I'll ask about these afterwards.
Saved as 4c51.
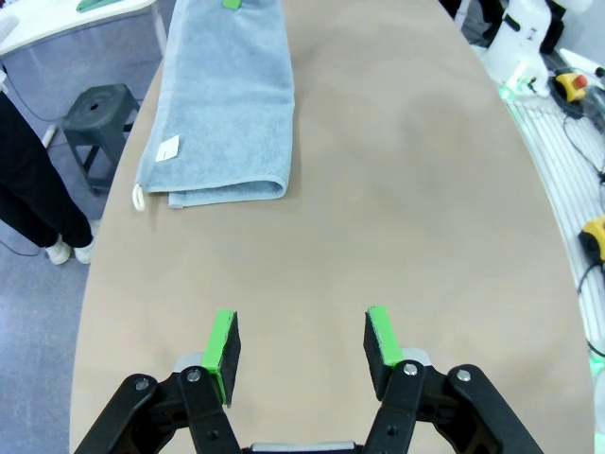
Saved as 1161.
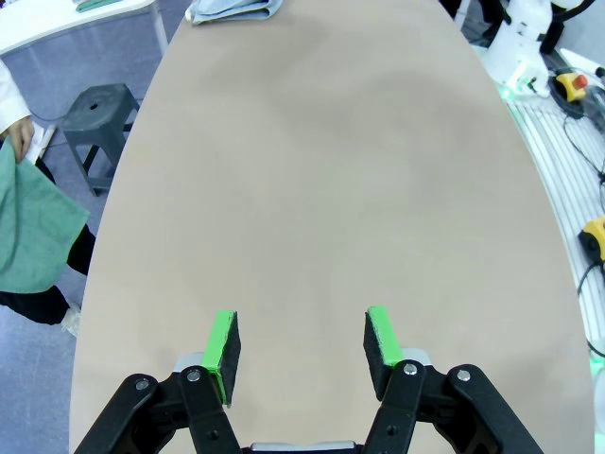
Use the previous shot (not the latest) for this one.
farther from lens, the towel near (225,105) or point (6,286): Point (6,286).
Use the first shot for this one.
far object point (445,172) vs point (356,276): Point (445,172).
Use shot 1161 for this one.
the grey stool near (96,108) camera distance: 1120 mm.
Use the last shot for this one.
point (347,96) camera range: 471 mm.
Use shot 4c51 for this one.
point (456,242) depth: 366 mm.
